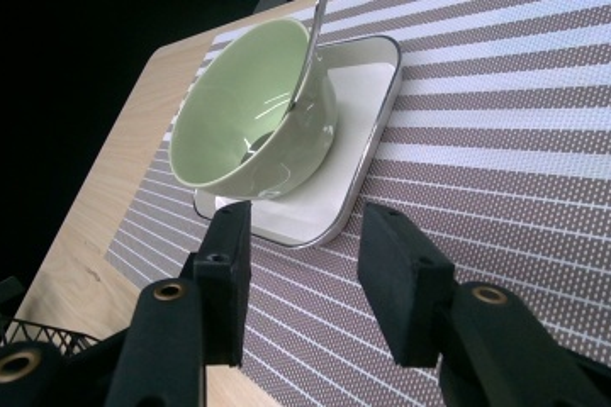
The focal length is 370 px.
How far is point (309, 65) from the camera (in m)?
0.192
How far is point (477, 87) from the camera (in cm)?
20.2
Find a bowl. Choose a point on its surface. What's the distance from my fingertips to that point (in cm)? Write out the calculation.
Where the fingertips would meet: pixel (298, 224), depth ≈ 11.2 cm
Bowl: pixel (250, 139), depth ≈ 29.0 cm
Ahead = object depth - fingertip depth = 29.0 - 11.2 = 17.8 cm
Right of the fingertips ≈ -2.4 cm
Down from the fingertips ≈ -5.6 cm
Straight-line distance = √(ahead² + right² + down²) = √(17.8² + (-2.4)² + (-5.6)²) = 18.8 cm
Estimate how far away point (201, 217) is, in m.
0.324
